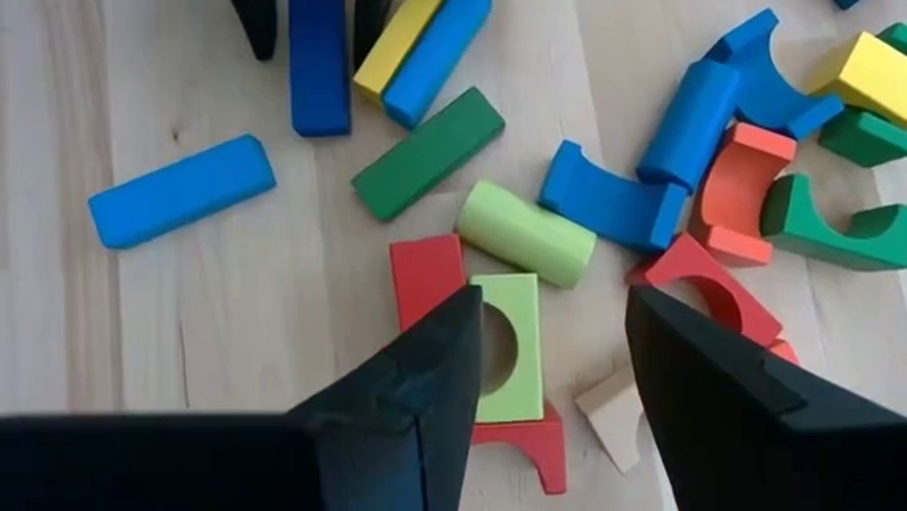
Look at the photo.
Operator: Which side of the blue block at (211,181) is the midpoint between the blue block at (211,181) and the green block at (441,144), left or right?
A: left B: right
Robot: B
Operator: When swapping the green block at (441,144) and the blue block at (211,181), which object travels toward the left of the frame: the green block at (441,144) or the blue block at (211,181)?
A: the green block B: the blue block
Robot: A
Operator: In a top-to-bottom list of what's in the photo, would the pale green cylinder at (522,233) be placed ahead of the green block at (441,144)?
A: yes B: no
Robot: B
